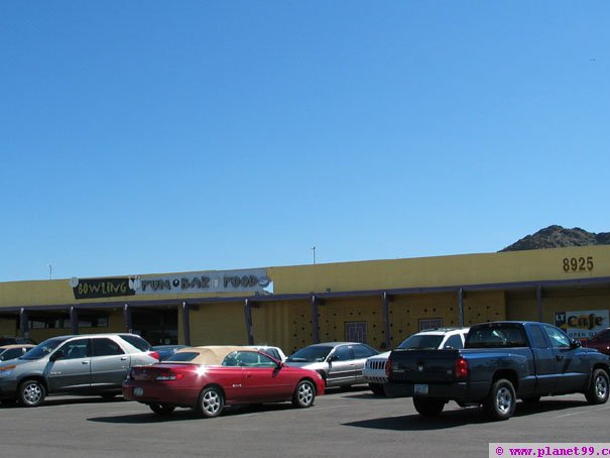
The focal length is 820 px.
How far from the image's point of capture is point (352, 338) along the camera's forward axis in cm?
4251

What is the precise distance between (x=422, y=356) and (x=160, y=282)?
32.1m

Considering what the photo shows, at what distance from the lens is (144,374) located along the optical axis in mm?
15858

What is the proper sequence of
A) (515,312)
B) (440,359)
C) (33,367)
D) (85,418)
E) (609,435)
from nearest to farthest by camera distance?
(609,435) < (440,359) < (85,418) < (33,367) < (515,312)

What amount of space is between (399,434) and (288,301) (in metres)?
30.8

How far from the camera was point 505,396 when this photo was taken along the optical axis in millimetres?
13964

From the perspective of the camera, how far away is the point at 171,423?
15024mm

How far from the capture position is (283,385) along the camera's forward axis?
17.2 m

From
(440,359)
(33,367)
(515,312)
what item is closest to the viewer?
(440,359)

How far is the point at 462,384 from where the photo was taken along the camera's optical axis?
1338cm

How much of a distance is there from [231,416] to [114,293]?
31001 millimetres

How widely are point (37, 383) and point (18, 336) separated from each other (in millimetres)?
32328

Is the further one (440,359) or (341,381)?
(341,381)

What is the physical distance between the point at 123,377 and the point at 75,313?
26.4 meters

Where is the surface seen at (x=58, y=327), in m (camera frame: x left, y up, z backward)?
(15.16, -6.06, -50.39)

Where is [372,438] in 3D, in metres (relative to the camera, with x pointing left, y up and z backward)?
(-1.02, -3.15, -12.32)

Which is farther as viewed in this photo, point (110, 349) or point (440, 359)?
point (110, 349)

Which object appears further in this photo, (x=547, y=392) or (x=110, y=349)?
(x=110, y=349)

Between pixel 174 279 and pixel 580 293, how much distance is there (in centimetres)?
2083

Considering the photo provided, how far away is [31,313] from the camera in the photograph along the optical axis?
4901cm

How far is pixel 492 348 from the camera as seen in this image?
15.0 metres

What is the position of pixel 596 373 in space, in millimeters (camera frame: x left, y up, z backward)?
(-5723, -2842, -16096)

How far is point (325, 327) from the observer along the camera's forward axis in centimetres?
4325
